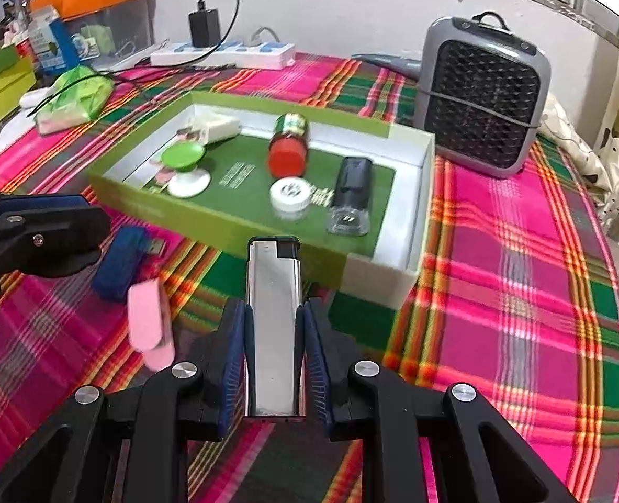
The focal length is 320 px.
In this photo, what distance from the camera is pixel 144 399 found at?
63 millimetres

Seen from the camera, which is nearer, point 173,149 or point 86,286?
point 86,286

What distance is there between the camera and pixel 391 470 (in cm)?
5.1

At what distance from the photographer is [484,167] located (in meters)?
0.254

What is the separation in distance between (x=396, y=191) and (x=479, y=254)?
0.079m

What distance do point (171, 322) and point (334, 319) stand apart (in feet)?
0.293

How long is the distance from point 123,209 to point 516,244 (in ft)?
0.990

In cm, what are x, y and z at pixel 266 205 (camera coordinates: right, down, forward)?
(-3.0, -3.2, 22.4)

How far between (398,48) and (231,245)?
1.844 feet

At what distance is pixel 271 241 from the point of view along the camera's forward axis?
137mm

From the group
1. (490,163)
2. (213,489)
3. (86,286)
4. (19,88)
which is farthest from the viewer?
(19,88)

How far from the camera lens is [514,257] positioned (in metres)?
0.204

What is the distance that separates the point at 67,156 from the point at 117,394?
0.329 metres

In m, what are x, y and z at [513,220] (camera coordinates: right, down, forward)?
(0.173, -0.023, 0.231)

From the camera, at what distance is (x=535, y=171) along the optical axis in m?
0.284

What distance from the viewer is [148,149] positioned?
25.5 centimetres

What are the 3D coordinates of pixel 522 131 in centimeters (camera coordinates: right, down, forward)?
(18.3, -9.5, 21.4)

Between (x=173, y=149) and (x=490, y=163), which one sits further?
(x=490, y=163)

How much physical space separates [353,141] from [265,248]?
0.171 meters

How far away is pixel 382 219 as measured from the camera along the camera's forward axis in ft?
0.724

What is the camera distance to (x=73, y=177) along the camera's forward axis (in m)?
0.245

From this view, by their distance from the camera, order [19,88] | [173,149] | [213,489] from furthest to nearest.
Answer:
[19,88] > [173,149] > [213,489]

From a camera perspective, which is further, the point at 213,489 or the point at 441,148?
the point at 441,148
